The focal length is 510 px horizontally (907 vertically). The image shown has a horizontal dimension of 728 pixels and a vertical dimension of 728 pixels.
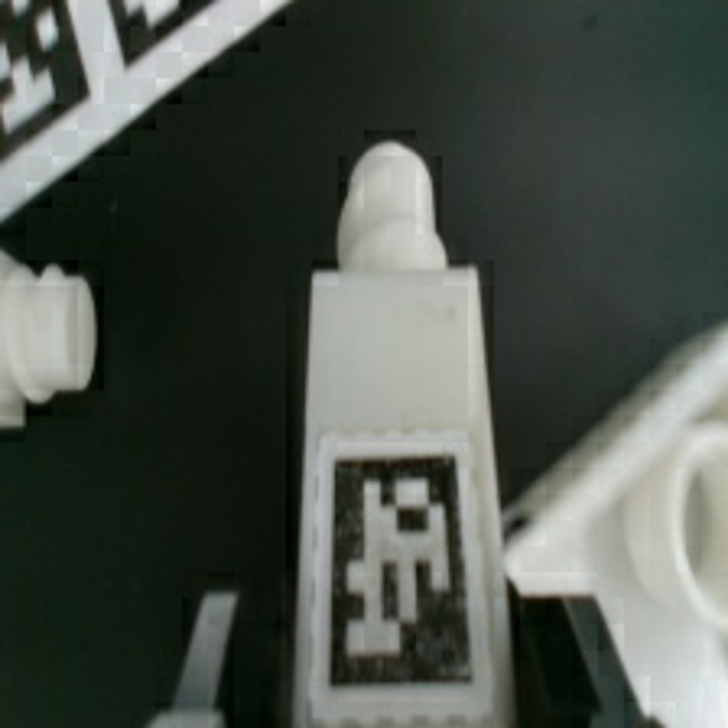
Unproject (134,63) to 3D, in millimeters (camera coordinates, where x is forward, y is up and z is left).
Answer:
(186, 60, 85)

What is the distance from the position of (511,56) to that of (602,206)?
4.5 centimetres

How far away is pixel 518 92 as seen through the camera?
191mm

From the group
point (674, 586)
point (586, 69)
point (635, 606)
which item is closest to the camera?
point (674, 586)

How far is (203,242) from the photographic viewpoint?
0.594 ft

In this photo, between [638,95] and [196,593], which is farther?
[638,95]

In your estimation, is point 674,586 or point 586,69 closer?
point 674,586

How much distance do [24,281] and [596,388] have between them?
0.188m

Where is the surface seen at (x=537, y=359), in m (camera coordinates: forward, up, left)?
(0.181, 0.000, -0.059)

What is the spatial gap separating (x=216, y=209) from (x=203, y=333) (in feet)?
0.083

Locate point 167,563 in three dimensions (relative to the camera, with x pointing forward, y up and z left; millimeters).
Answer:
(171, -38, 67)

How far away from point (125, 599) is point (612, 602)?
0.162 meters

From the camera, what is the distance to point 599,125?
191mm

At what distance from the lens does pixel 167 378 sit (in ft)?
0.578

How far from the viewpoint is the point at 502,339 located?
0.181 m

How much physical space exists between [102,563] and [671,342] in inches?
7.88

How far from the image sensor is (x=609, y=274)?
0.185m

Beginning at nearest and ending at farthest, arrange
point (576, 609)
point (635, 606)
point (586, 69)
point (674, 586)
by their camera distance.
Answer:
point (576, 609) → point (674, 586) → point (635, 606) → point (586, 69)

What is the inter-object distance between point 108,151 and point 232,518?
86 mm

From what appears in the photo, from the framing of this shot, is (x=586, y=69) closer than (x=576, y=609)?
No

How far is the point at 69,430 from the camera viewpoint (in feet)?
0.570

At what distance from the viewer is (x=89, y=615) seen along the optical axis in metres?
0.169

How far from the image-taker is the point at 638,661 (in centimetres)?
17.1
